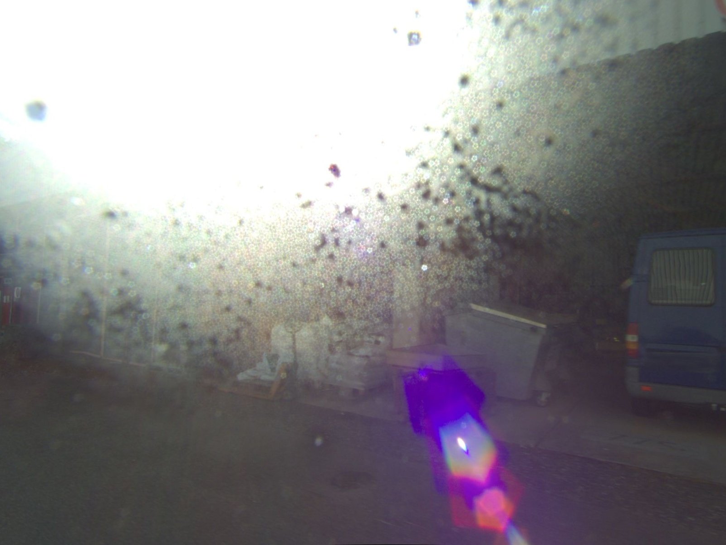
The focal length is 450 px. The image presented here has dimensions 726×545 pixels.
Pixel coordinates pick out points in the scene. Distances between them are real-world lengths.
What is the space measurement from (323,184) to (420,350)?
31.1 feet

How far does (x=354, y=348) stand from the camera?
25.0ft

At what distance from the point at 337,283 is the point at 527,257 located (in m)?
12.0

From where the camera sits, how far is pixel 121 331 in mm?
9901

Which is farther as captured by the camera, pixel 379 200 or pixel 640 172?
pixel 379 200

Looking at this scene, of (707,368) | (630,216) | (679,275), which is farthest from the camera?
(630,216)

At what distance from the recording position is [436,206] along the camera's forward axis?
15.0 metres

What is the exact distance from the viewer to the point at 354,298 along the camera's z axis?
1014cm

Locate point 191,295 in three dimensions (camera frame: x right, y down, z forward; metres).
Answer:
(-4.28, 0.56, 11.37)

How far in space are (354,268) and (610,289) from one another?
11896 mm

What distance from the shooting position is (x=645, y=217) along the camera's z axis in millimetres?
14559

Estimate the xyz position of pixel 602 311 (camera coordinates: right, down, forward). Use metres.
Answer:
(7.41, 1.16, 13.41)

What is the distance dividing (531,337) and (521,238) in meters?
13.6

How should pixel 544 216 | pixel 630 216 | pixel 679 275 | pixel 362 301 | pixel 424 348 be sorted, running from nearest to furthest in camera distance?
pixel 424 348
pixel 679 275
pixel 362 301
pixel 630 216
pixel 544 216

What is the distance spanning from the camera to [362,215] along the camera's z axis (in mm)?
17541

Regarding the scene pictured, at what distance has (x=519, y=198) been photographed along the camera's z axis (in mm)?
13469

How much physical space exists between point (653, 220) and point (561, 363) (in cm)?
1054

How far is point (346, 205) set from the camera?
1657 centimetres

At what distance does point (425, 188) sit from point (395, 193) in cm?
120

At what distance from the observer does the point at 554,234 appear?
17.5 metres

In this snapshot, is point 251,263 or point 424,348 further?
point 251,263

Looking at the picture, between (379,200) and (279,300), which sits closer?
(279,300)

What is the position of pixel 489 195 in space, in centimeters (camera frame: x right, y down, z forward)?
(402, -233, 1391)
